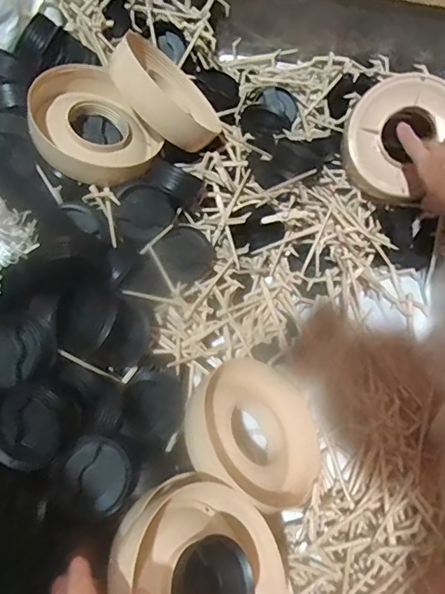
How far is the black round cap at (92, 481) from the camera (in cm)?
46.1
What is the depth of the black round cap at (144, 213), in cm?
57.5
